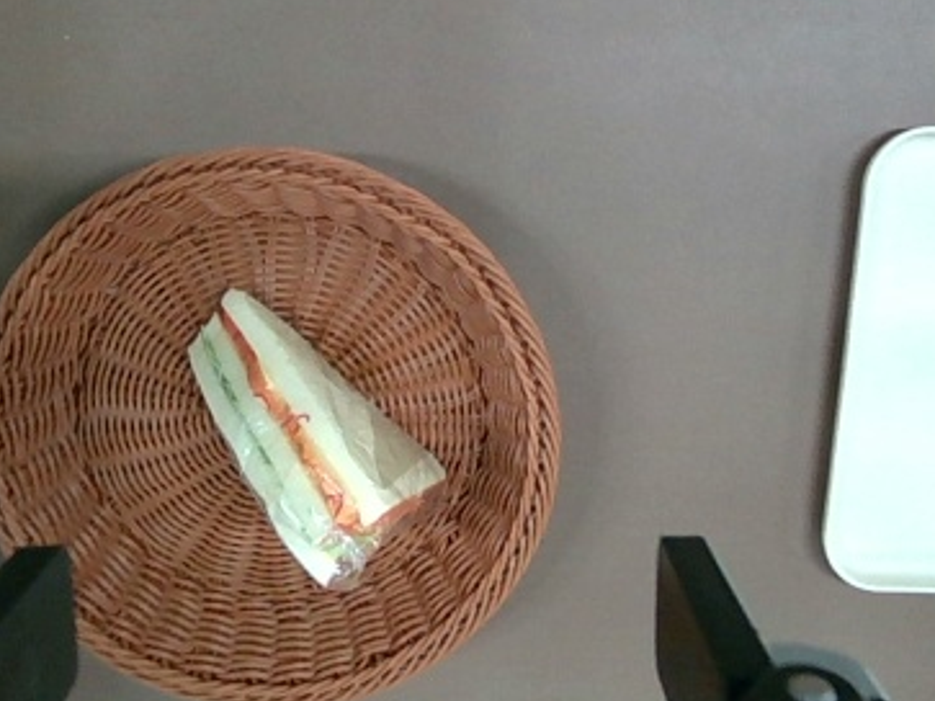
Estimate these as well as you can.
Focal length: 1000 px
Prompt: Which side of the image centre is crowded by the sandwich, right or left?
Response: left

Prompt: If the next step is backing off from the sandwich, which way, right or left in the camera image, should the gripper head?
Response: right

